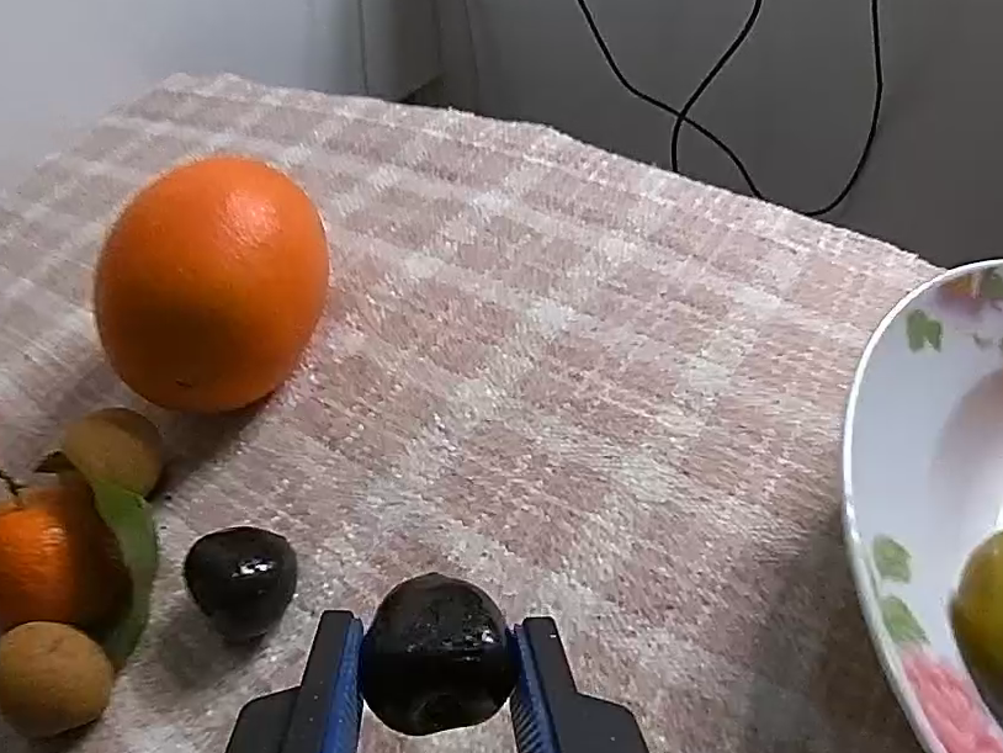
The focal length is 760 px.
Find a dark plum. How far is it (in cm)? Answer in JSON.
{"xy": [433, 669], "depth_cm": 10.8}
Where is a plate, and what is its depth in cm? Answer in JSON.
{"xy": [935, 457], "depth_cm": 14.3}
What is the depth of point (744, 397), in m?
0.18
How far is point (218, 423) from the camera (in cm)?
20.6
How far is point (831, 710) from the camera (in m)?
0.13
